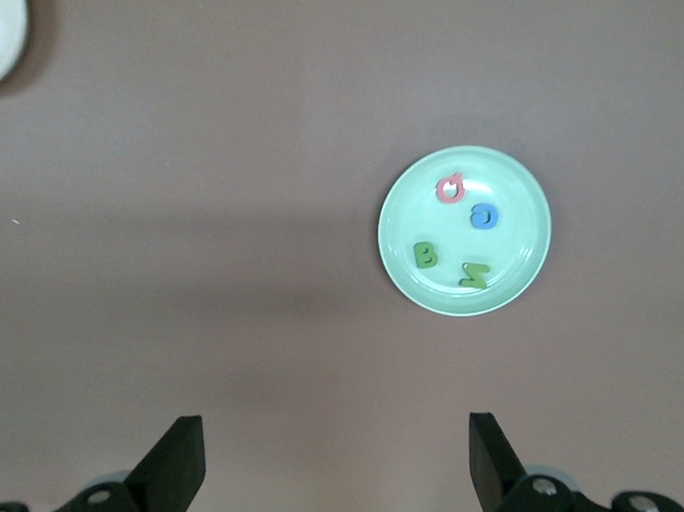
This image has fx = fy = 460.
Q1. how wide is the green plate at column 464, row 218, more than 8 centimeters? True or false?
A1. True

